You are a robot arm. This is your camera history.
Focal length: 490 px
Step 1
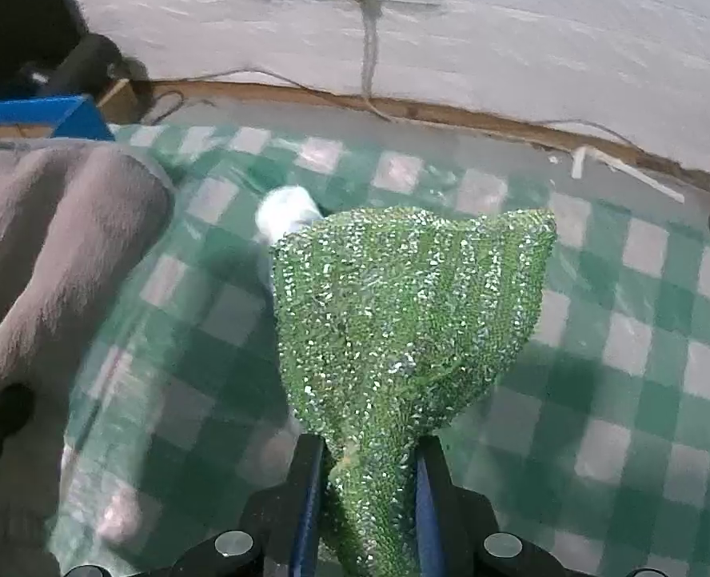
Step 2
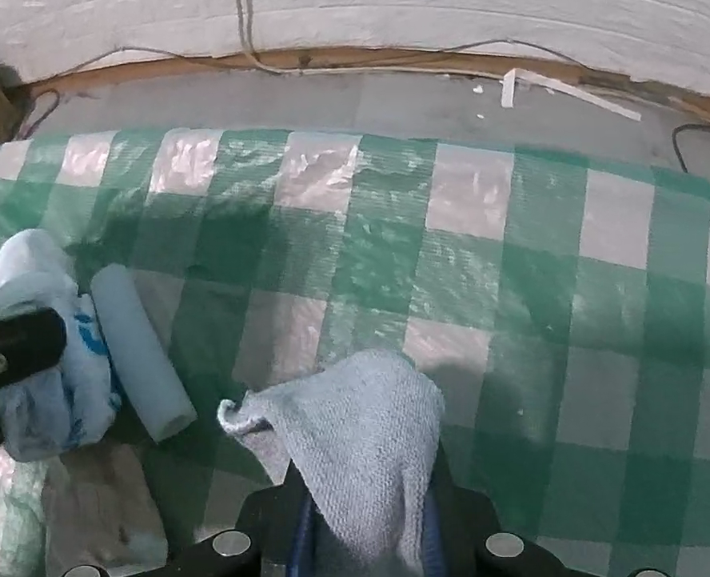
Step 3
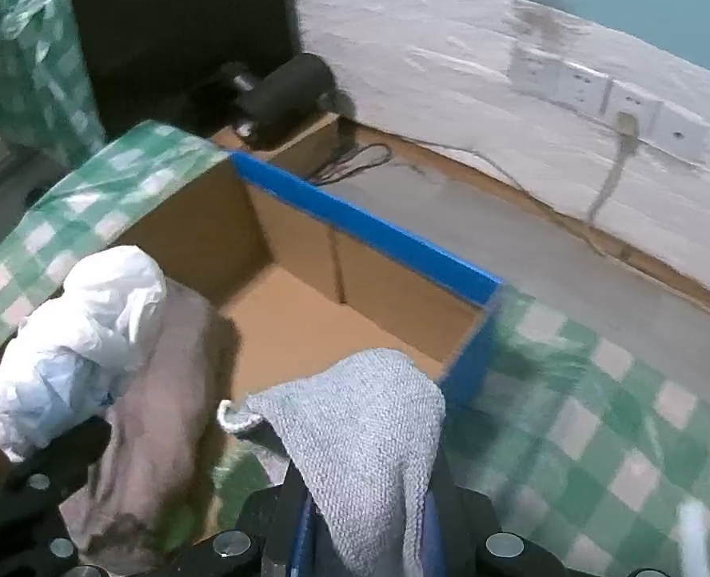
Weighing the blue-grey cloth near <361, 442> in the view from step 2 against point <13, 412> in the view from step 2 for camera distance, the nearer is the blue-grey cloth near <361, 442> in the view from step 2.
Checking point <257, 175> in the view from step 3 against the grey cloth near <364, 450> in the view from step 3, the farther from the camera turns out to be point <257, 175> in the view from step 3.
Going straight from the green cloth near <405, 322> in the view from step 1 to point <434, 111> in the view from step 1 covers 0.865 meters.
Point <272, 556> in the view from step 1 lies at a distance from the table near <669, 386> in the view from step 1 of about 0.283 meters.
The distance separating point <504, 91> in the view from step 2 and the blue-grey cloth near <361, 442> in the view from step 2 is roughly 0.726 meters.
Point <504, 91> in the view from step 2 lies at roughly 0.701 meters from the camera.
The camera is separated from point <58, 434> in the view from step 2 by 0.137 meters.
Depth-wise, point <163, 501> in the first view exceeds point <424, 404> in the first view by 0.130 meters.
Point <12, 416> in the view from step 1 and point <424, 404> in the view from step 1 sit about 0.139 meters from each other.
